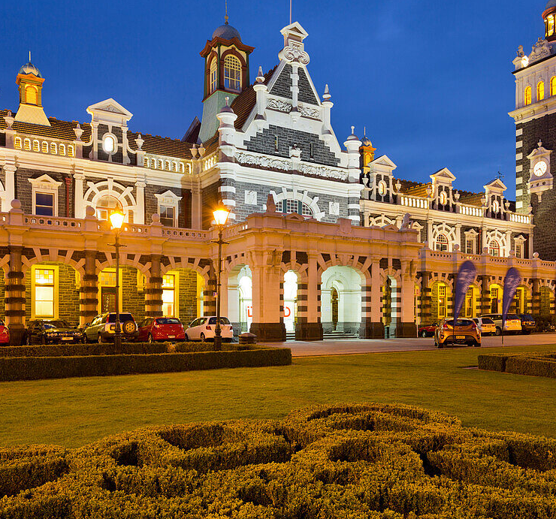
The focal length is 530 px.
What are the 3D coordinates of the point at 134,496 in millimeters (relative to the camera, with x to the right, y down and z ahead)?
(-1296, 2144, 4862)

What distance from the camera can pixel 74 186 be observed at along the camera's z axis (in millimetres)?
37236

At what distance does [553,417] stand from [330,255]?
26.2 meters

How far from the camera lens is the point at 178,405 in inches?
438

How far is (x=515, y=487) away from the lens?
4.87 metres

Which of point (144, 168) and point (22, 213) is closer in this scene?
point (22, 213)

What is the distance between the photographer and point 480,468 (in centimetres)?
550

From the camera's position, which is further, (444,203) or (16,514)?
(444,203)

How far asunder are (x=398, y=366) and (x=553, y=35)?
182 ft

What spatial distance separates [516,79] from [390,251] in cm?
3644

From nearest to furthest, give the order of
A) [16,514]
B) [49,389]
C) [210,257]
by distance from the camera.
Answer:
1. [16,514]
2. [49,389]
3. [210,257]

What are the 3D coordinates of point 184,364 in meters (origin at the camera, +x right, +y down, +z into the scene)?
(-3.12, 3.55, 18.05)

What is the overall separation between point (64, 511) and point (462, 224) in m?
52.1

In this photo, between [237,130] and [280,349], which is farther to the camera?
[237,130]

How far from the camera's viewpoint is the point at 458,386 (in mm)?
13777

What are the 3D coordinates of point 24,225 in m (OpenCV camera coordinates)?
(-14.60, -1.94, 31.67)

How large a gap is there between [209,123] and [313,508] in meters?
44.9

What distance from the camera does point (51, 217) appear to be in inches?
1277

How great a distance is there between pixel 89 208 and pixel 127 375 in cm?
1976

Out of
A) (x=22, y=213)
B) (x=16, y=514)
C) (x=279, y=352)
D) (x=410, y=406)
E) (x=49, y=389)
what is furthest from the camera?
(x=22, y=213)

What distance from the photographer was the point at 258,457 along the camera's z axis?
630 cm

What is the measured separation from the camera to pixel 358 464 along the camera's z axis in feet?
18.3

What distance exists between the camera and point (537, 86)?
2278 inches
